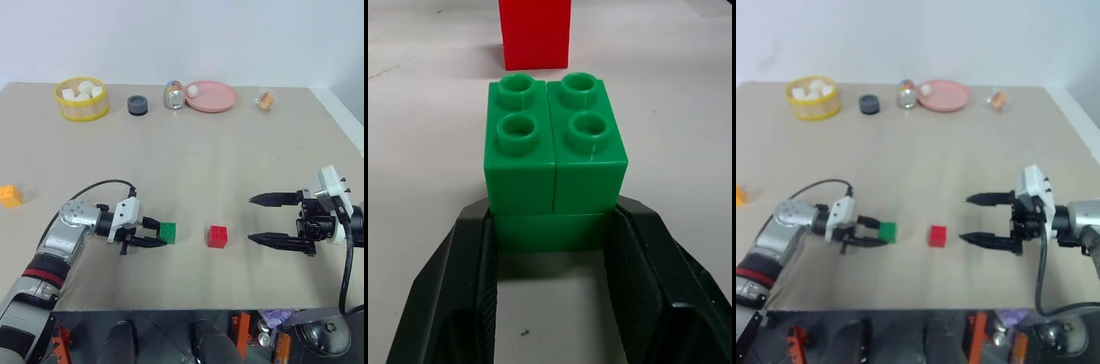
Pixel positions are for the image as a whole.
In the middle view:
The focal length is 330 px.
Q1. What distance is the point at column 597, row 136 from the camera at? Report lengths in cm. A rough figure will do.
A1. 8 cm

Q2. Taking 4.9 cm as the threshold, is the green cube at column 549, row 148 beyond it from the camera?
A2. yep

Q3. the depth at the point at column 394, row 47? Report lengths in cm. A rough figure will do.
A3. 17 cm

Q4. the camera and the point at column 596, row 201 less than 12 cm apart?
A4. yep

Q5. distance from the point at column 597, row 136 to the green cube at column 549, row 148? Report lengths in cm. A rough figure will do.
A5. 1 cm

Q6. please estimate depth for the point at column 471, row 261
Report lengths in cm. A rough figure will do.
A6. 7 cm

